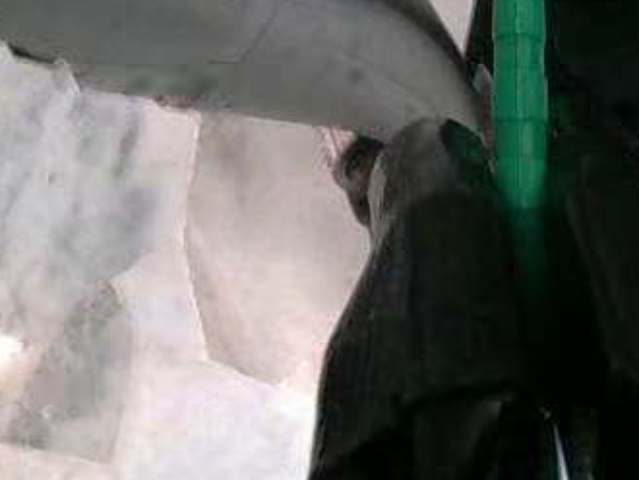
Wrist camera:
[request] From this vantage point, how far off is the spot at (225, 293)?
A. 164.6 centimeters B. 90.7 centimeters
[reply] B.
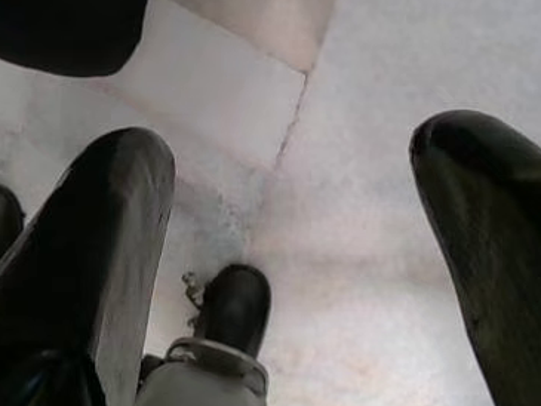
[request] From this vantage point, how far off is the spot at (154, 214)?
A. 14.2 centimeters B. 9.6 centimeters C. 4.4 centimeters D. 6.5 centimeters
[reply] B.
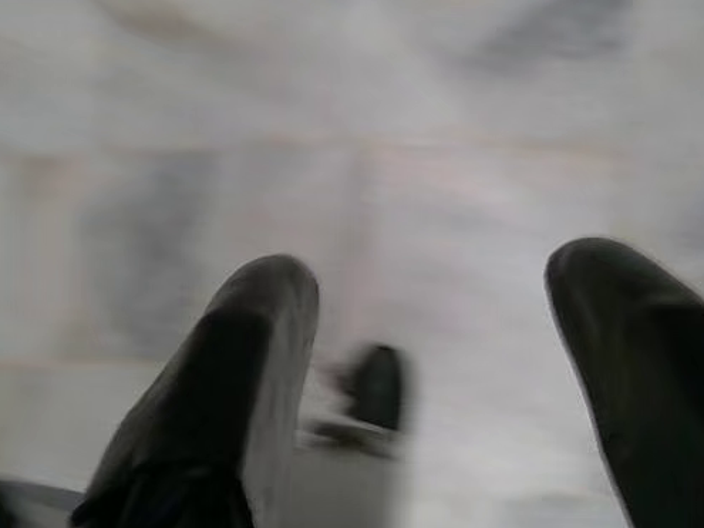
[request] From this vantage point, how far off is the spot at (364, 211)?
A. 32.3 centimeters B. 15.5 centimeters C. 67.4 centimeters D. 7.4 centimeters
[reply] C.
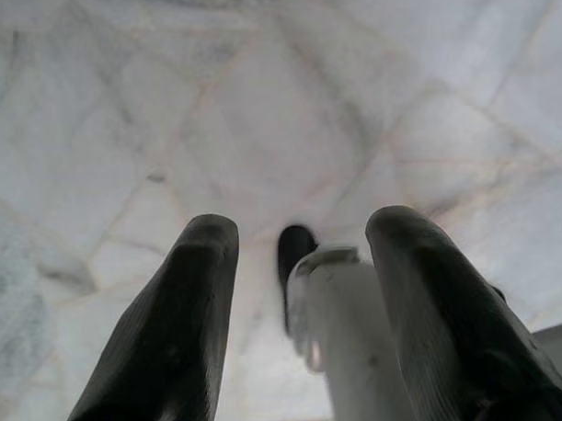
[request] From this vantage point, how far off is the spot at (131, 255)?
A. 64.5 centimeters B. 35.9 centimeters C. 115.8 centimeters
[reply] A.
